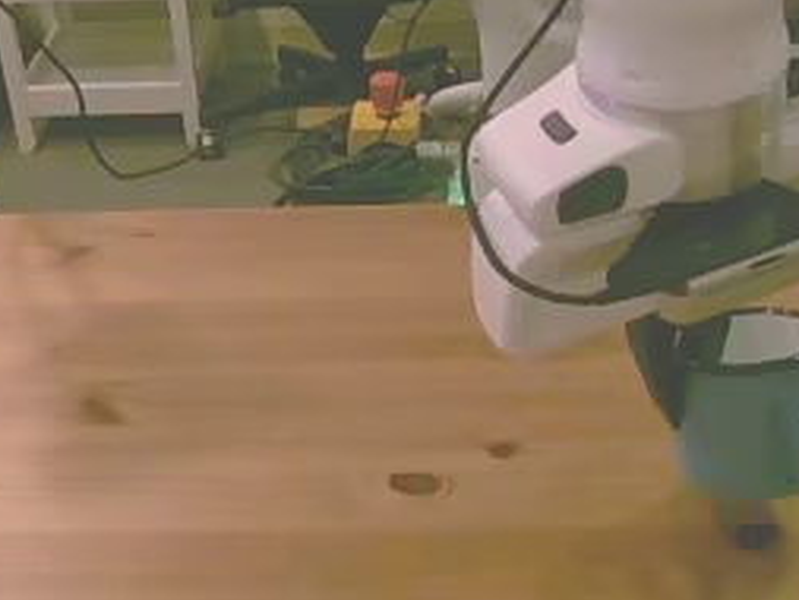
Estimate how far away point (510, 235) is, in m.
0.537
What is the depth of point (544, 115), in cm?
54.0
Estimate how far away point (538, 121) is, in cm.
53.9
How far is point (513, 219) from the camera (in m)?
0.540
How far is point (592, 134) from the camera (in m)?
0.518
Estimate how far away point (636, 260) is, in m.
0.564
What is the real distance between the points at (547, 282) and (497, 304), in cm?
2.5
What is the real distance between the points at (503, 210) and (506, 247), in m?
0.019
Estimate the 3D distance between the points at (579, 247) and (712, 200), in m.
0.060
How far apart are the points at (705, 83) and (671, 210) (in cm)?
7.1
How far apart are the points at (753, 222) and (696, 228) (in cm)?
3.0
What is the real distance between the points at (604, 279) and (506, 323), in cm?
5.0
